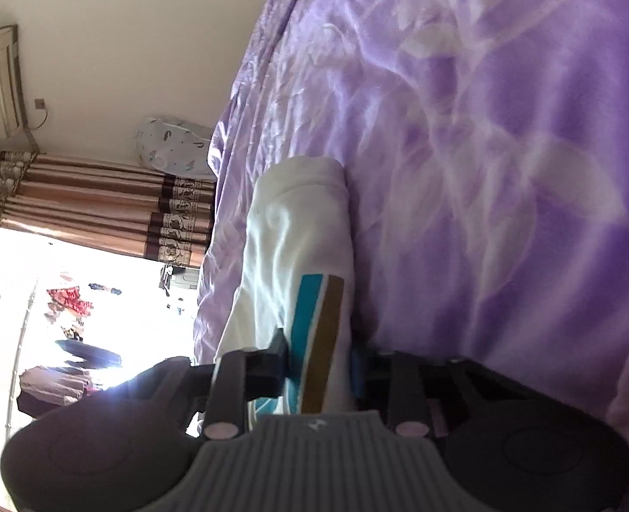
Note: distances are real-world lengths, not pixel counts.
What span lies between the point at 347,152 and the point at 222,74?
175.2 cm

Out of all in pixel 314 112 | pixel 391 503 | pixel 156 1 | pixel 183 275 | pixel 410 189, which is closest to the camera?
pixel 391 503

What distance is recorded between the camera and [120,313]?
229.3 centimetres

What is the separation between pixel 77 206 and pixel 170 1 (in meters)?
1.195

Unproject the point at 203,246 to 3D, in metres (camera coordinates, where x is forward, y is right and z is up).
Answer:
(1.568, -0.556, 0.048)

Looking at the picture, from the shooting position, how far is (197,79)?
152.8 cm

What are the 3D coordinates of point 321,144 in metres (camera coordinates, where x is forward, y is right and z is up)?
(0.187, 0.004, 0.066)

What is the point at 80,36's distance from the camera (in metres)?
1.126

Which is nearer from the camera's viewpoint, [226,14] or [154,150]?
[226,14]

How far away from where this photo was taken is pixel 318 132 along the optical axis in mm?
191

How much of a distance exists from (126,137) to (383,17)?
6.928 feet

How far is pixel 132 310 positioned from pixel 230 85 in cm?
186.9

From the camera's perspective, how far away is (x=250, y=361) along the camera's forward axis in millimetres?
92

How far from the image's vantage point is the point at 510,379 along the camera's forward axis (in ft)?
0.227

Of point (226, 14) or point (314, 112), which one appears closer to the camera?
point (314, 112)

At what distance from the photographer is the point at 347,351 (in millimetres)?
107

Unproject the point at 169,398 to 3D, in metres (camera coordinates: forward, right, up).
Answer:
(0.064, -0.034, -0.033)

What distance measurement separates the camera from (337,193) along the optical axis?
0.464 feet

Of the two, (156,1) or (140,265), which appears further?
(140,265)

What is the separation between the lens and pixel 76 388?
151.2 centimetres

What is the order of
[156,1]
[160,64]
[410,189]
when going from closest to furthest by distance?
[410,189] → [156,1] → [160,64]

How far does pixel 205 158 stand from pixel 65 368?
1746mm

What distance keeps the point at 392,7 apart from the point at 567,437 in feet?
0.546
